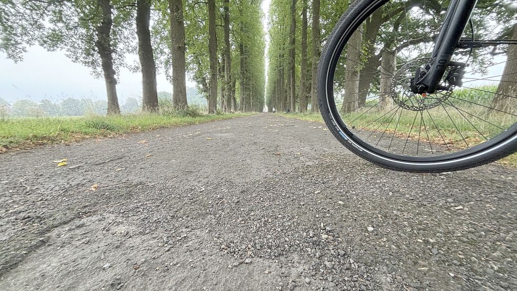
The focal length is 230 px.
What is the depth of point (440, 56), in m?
0.612
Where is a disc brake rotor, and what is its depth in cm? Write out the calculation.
Pixel: (412, 97)
Opposite edges: (395, 73), (436, 106)
Span in pixels = sqrt((436 - 395)**2 + (106 - 73)**2) = 53 px
True span ~ 16.9 cm
Depth = focal length * true span / span in pixels = 230 * 16.9 / 53 = 73.3 cm
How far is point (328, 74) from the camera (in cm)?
75.1
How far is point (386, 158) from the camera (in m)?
0.691
